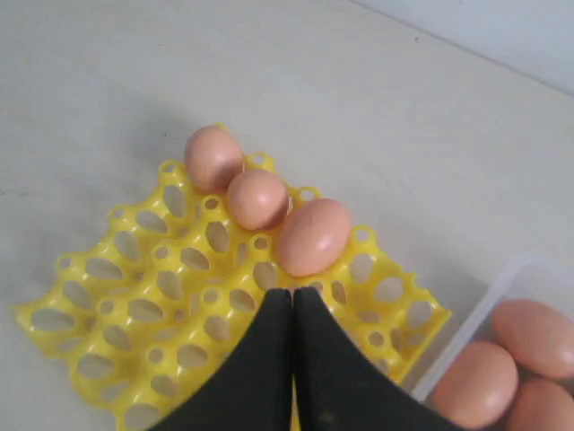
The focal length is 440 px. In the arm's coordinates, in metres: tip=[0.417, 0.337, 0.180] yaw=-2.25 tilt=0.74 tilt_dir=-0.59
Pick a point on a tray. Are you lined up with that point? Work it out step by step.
Tray: at (135, 305)
Where the gripper would land if lowered straight down: (304, 354)
Gap right in the image ≈ -0.115 m
Gap up in the image ≈ 0.029 m
Image right, in the arm's axes = (cos(yaw), sin(yaw)) = (cos(-2.25), sin(-2.25)) = (-0.628, -0.778)
Image up, in the arm's axes = (-sin(yaw), cos(yaw)) = (0.778, -0.628)
Move = gap right × image right + gap up × image up = -0.115 × (-0.628, -0.778) + 0.029 × (0.778, -0.628) = (0.095, 0.071) m
Goal = tip + move = (0.417, 0.337) + (0.095, 0.071) = (0.512, 0.408) m
Length of the move = √(0.095² + 0.071²) = 0.119 m
Lined up (within 0.02 m)? 0.119 ≥ 0.02, so no
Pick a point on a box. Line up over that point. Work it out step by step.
Box: at (476, 316)
Where the gripper would land if lowered straight down: (304, 354)
Gap right in the image ≈ 0.109 m
Gap up in the image ≈ 0.023 m
Image right, in the arm's axes = (cos(yaw), sin(yaw)) = (cos(-2.25), sin(-2.25)) = (-0.628, -0.778)
Image up, in the arm's axes = (-sin(yaw), cos(yaw)) = (0.778, -0.628)
Move = gap right × image right + gap up × image up = 0.109 × (-0.628, -0.778) + 0.023 × (0.778, -0.628) = (-0.051, -0.099) m
Goal = tip + move = (0.417, 0.337) + (-0.051, -0.099) = (0.366, 0.238) m
Length of the move = √((-0.051)² + (-0.099)²) = 0.111 m
Already lined up (within 0.02 m)? 0.111 ≥ 0.02, so no
